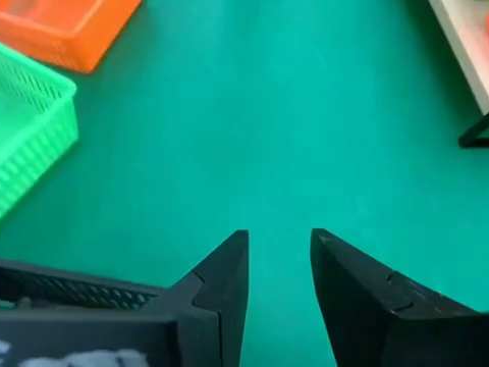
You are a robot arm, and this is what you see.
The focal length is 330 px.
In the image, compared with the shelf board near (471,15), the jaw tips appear lower.
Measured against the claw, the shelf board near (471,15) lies right.
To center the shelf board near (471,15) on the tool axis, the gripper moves 0.205 m to the right and 0.099 m up.
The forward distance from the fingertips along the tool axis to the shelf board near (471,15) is 0.260 m.
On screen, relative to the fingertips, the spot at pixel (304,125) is higher.
